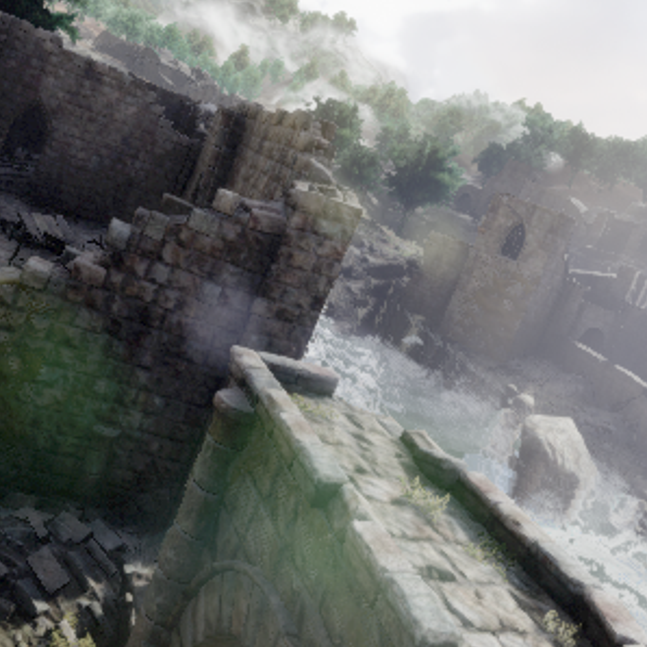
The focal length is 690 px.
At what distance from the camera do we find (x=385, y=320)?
5329cm

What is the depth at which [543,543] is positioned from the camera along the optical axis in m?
7.20

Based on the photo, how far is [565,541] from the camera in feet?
102

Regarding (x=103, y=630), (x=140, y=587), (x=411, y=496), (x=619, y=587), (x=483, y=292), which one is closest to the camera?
(x=411, y=496)

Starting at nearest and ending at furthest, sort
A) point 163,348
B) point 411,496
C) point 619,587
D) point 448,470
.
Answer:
point 411,496, point 448,470, point 163,348, point 619,587

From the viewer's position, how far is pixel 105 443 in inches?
539

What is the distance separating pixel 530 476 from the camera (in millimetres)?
33415

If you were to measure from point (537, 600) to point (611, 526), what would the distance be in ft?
100.0

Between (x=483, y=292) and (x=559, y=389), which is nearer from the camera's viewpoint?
(x=559, y=389)

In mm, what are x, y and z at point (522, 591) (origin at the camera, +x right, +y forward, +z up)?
(1914, 6788, -2544)

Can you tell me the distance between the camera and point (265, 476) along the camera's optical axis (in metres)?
7.99

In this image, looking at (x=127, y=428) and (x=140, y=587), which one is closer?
(x=140, y=587)

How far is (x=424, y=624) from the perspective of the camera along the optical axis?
5052mm

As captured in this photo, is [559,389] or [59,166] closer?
[59,166]

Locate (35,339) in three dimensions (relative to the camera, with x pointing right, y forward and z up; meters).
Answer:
(-5.20, 12.84, -0.26)

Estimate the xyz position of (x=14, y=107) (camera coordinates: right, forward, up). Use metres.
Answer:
(-12.88, 28.90, 9.10)

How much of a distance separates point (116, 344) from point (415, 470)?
6.88 m

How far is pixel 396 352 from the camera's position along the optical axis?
1896 inches

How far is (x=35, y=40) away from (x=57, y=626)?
2497 cm

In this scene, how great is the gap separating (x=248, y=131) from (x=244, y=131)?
61 centimetres

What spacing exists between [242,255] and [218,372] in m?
2.41

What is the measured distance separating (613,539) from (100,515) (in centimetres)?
2684

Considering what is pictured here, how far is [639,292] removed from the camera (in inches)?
2296
